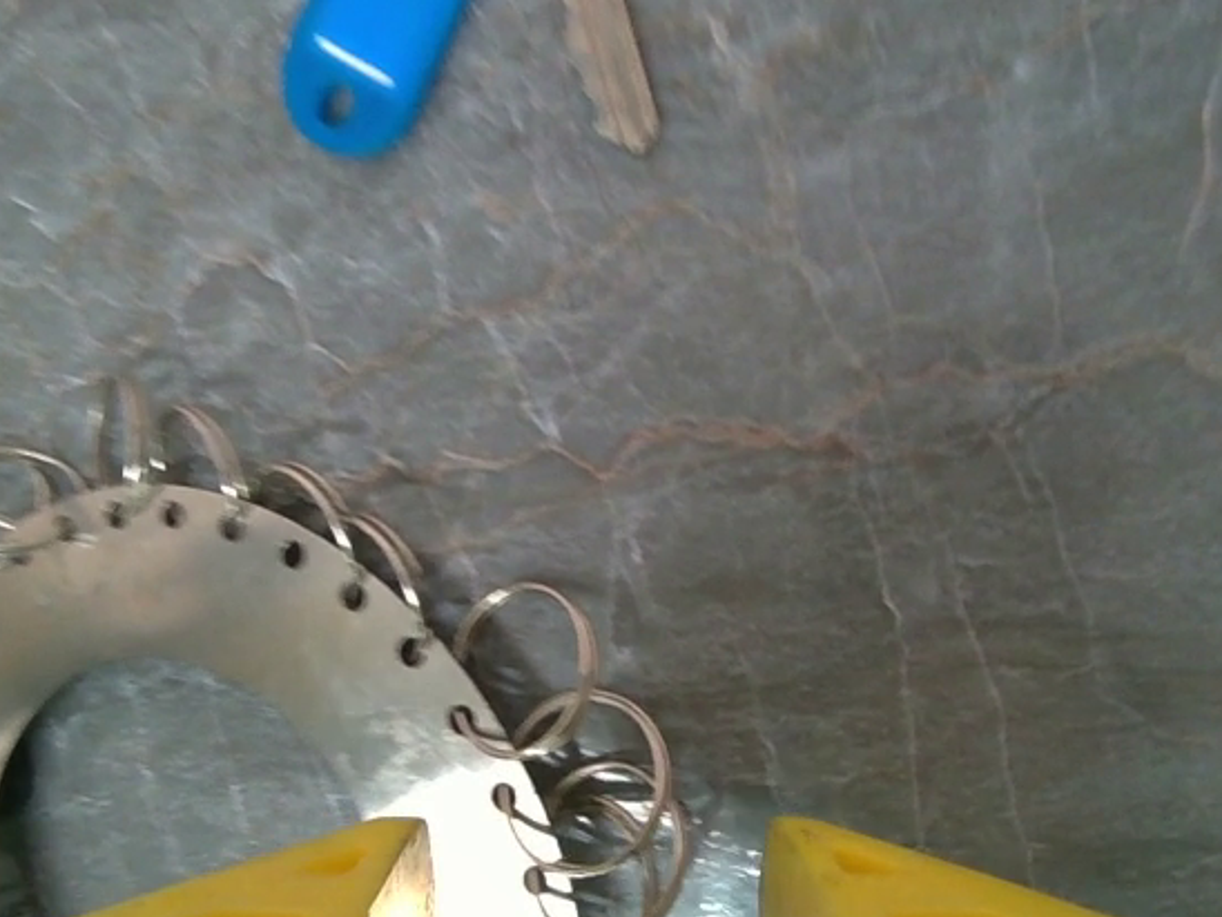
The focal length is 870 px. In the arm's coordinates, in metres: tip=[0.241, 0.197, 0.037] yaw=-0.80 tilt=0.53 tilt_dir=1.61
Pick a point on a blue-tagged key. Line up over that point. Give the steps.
Blue-tagged key: at (366, 56)
Going straight down, the gripper lands at: (665, 783)
Error right in the picture ≈ -0.040 m
Error up in the picture ≈ 0.094 m
Picture right, in the arm's axes = (cos(yaw), sin(yaw)) = (cos(-0.80), sin(-0.80)) = (0.697, -0.717)
Picture up, in the arm's axes = (-sin(yaw), cos(yaw)) = (0.717, 0.697)
Move = error right * picture right + error up * picture up = -0.040 * (0.697, -0.717) + 0.094 * (0.717, 0.697) = (0.040, 0.094) m
Target = tip + move = (0.241, 0.197) + (0.040, 0.094) = (0.281, 0.291) m
Distance to move = sqrt(0.040^2 + 0.094^2) = 0.102 m
Lined up before moving (within 0.02 m)? 0.102 >= 0.02, so no
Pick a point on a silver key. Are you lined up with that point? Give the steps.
Silver key: at (603, 45)
Going straight down, the gripper lands at: (665, 783)
Error right in the picture ≈ -0.008 m
Error up in the picture ≈ 0.091 m
Picture right, in the arm's axes = (cos(yaw), sin(yaw)) = (cos(-0.80), sin(-0.80)) = (0.697, -0.717)
Picture up, in the arm's axes = (-sin(yaw), cos(yaw)) = (0.717, 0.697)
Move = error right * picture right + error up * picture up = -0.008 * (0.697, -0.717) + 0.091 * (0.717, 0.697) = (0.060, 0.069) m
Target = tip + move = (0.241, 0.197) + (0.060, 0.069) = (0.301, 0.266) m
Distance to move = sqrt(0.060^2 + 0.069^2) = 0.091 m
Lined up (within 0.02 m)? 0.091 >= 0.02, so no
